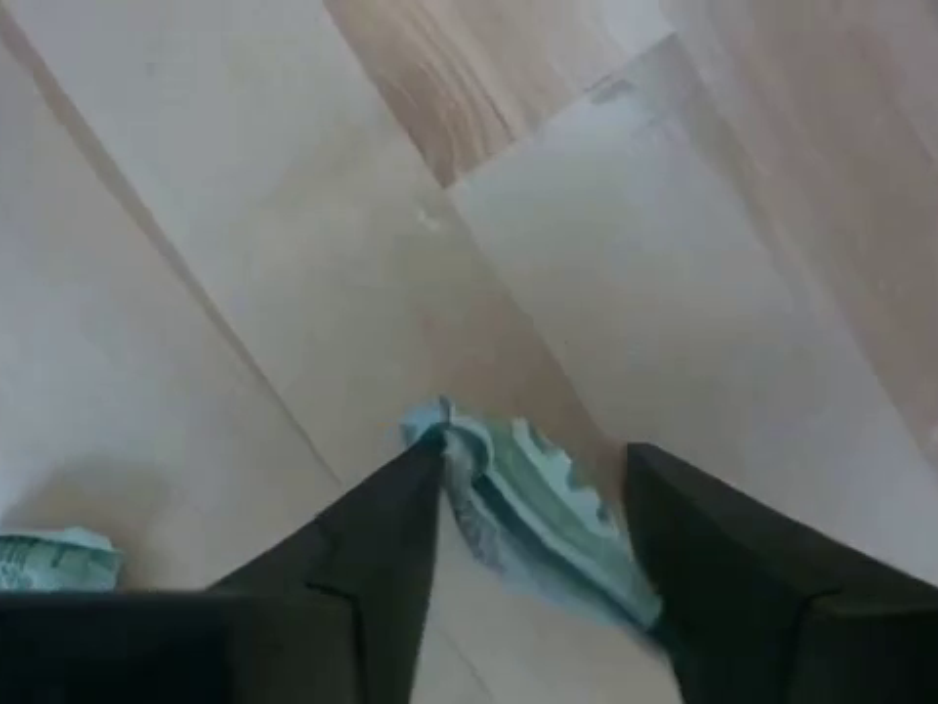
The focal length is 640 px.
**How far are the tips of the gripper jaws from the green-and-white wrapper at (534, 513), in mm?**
Around 12 mm

